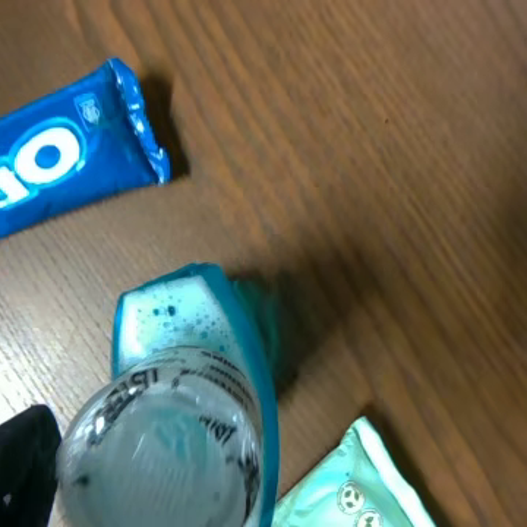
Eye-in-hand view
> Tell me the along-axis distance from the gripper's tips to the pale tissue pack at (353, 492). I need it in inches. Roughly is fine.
3
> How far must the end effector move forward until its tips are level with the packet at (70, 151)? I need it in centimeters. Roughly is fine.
14
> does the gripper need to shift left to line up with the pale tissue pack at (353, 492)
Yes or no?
No.
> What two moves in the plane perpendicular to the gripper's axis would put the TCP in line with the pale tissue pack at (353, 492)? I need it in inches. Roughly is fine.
1 to the right; 5 down
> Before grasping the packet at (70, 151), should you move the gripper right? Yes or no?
No.
